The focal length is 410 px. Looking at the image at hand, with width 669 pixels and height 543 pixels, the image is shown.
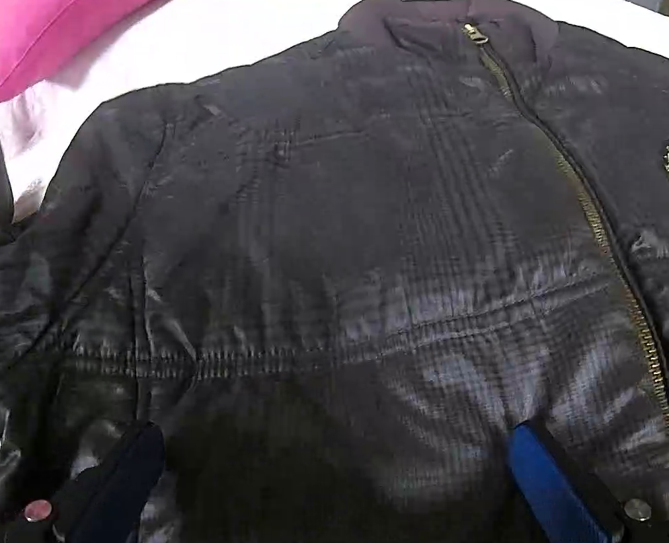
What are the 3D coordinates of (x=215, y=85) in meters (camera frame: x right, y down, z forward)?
(-0.071, -0.115, 0.222)

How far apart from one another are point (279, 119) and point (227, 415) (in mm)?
140

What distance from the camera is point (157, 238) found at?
146mm

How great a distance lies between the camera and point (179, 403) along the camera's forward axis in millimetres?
109

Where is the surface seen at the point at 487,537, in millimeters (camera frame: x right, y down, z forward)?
(38, 64, 79)

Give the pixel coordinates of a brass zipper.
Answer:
(586, 198)

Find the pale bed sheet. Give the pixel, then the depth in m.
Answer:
(201,19), 0.333 m

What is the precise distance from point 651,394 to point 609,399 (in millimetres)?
15

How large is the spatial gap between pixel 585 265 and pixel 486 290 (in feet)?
0.116

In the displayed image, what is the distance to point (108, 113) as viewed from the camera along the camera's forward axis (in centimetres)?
19.2

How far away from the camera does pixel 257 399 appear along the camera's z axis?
0.108m

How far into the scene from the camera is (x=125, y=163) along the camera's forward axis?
164mm

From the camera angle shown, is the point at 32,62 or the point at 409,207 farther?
the point at 32,62

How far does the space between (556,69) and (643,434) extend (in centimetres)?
21.1

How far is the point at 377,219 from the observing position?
14.1 cm

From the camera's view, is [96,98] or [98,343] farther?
[96,98]

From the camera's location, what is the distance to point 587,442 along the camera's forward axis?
0.084 m

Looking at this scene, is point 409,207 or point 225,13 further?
point 225,13

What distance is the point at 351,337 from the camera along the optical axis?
11.6 centimetres

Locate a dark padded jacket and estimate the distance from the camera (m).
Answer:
(368, 264), 0.130 m
